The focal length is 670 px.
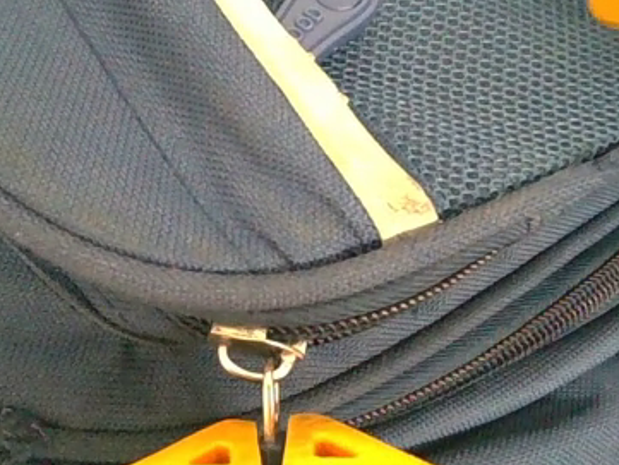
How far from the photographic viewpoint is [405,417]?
4.80 inches

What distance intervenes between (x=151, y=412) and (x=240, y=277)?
38 millimetres

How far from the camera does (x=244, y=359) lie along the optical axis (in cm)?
10.1

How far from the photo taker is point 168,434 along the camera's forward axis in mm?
113

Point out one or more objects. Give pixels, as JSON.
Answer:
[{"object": "metal zipper pull ring", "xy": [270, 378]}]

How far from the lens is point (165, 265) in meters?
0.086

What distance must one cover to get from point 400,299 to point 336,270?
0.045ft

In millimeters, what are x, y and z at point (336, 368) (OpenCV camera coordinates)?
(4, 21, 108)

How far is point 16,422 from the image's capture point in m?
0.108

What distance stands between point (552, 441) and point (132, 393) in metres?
0.085

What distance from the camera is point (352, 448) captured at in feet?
0.268

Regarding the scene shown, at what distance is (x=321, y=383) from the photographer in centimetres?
11.0

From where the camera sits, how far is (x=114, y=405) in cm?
11.1

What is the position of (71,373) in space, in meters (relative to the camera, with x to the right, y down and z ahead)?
(-0.039, 0.023, 0.109)

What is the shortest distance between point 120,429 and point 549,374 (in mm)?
76
